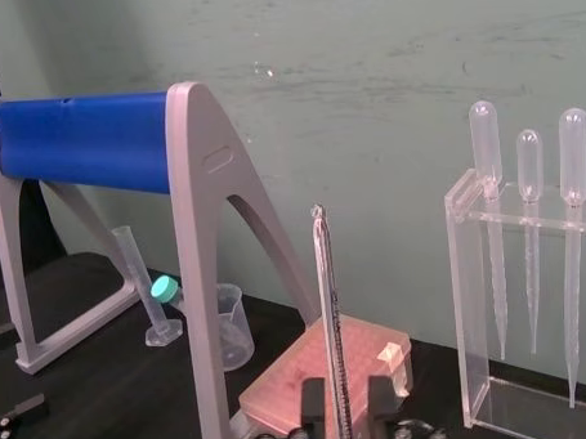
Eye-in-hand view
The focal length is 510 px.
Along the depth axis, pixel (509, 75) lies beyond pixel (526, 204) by 26.5 cm.
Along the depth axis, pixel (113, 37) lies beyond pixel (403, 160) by 26.5 cm.
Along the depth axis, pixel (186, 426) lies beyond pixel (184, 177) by 11.1 cm.
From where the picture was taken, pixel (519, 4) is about 51.2 cm away.
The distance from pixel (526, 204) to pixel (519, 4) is 32.8 cm.
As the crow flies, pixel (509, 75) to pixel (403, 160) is 18.3 cm.
